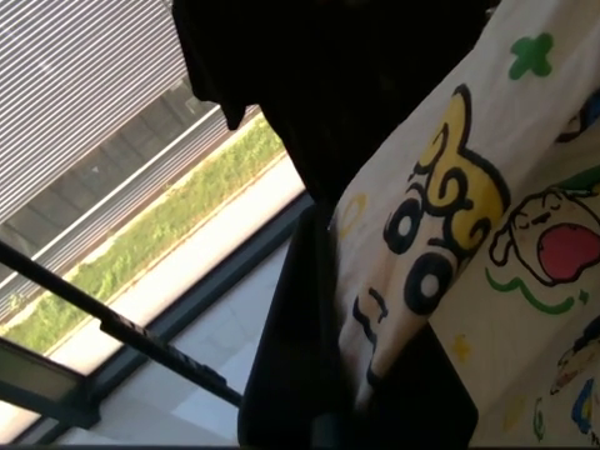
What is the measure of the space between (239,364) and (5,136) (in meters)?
0.785

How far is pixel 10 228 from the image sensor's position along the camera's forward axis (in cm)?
100.6

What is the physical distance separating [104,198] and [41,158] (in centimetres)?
18.0

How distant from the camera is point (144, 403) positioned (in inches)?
45.23

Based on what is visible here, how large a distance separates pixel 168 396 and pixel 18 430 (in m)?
0.478

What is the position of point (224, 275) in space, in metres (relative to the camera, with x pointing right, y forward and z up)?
(-0.239, 1.276, -0.158)

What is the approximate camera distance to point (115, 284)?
4.083 ft

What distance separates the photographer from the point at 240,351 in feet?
3.689

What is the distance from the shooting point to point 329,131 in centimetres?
63.2

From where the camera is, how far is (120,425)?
1133 millimetres

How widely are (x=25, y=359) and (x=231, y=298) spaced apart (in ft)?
1.840

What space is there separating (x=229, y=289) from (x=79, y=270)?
435mm

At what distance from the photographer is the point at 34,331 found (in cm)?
117.8

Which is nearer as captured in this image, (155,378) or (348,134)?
(348,134)

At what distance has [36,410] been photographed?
1027mm

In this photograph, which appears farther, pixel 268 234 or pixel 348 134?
pixel 268 234

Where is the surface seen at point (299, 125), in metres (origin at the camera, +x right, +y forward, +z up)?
(-0.002, 0.626, 0.153)

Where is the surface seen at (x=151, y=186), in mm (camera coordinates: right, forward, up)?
(-427, 1166, 110)

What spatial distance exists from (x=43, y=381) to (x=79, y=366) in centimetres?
16.1

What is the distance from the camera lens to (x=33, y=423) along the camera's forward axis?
1198 mm
